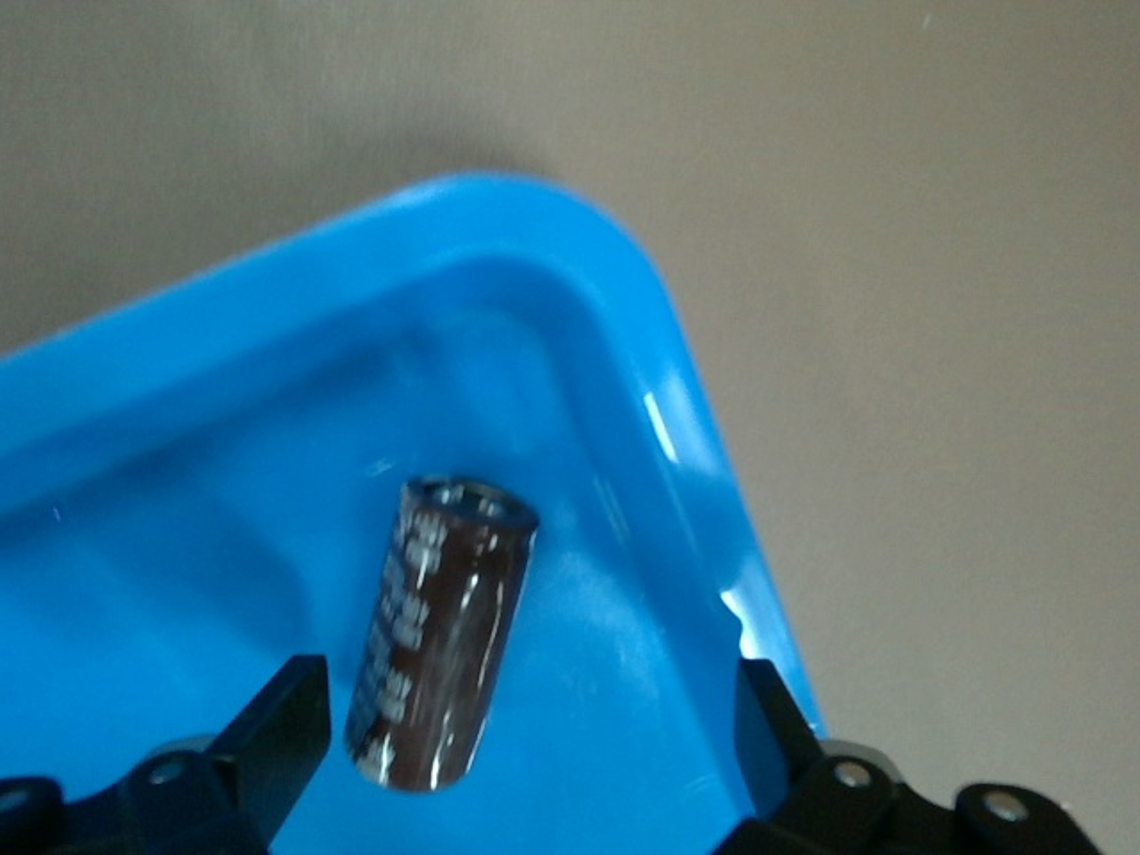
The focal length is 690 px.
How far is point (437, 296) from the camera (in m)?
0.134
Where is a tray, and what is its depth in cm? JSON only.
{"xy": [211, 446], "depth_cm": 14.6}
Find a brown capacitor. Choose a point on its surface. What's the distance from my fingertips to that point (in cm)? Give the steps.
Where the fingertips would meet: at (532, 696), depth: about 16.4 cm
Brown capacitor: at (465, 533), depth: about 13.2 cm
Ahead = object depth - fingertip depth = 13.2 - 16.4 = -3.2 cm
Right of the fingertips: about -1.1 cm
Down from the fingertips: about -4.3 cm
Straight-line distance = sqrt(ahead^2 + right^2 + down^2) = sqrt((-3.2)^2 + (-1.1)^2 + (-4.3)^2) = 5.5 cm
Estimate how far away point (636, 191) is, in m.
0.152
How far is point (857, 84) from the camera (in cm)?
15.5
